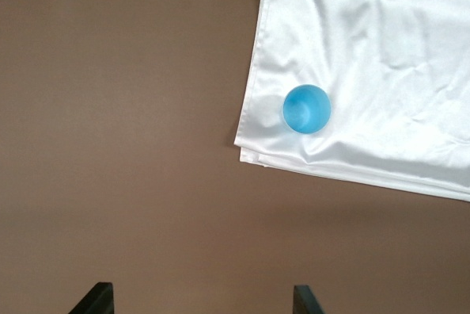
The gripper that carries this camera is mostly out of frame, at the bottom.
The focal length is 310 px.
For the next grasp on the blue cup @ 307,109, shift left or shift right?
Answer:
right
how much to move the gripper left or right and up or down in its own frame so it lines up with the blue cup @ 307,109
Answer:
right: 14.2 cm; up: 14.8 cm
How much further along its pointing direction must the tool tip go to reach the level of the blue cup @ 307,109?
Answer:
33.0 cm
